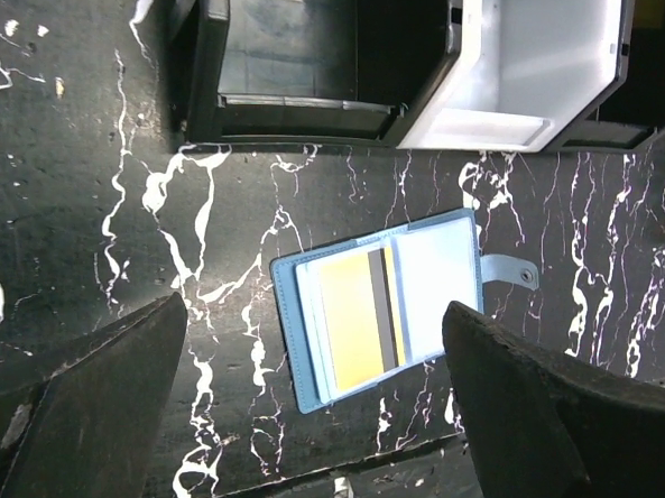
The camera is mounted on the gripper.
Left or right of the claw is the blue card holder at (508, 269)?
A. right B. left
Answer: A.
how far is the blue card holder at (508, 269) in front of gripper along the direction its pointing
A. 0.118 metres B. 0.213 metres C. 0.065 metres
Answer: A.
